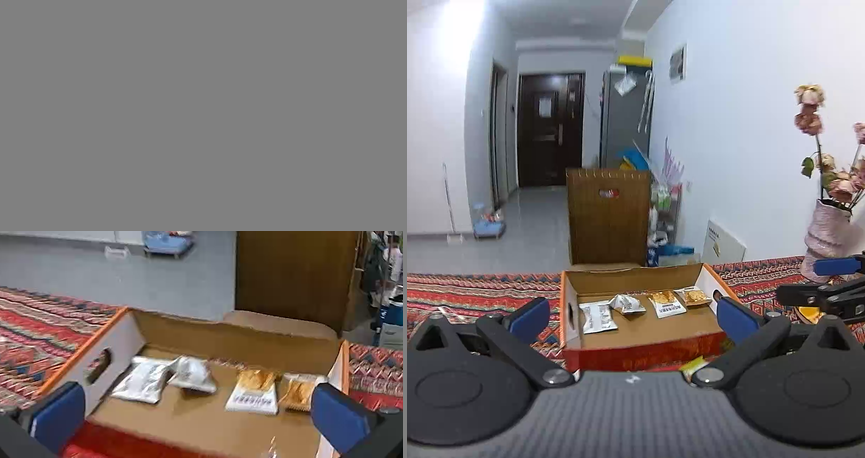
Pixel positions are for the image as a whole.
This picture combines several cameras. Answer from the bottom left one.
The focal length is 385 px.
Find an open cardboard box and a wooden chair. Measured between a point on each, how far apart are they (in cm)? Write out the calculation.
Open cardboard box: pixel (116, 338), depth ≈ 55.5 cm
Wooden chair: pixel (294, 255), depth ≈ 115.4 cm
Difference in the image plane ≈ 45.3 cm
Depth difference = 115.4 - 55.5 = 59.9 cm
Distance = √(difference in the image plane² + depth difference²) = √(45.3² + 59.9²) = 75.1 cm
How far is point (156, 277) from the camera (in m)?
2.673
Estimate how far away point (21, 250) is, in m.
3.296
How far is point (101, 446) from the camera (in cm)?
40.2
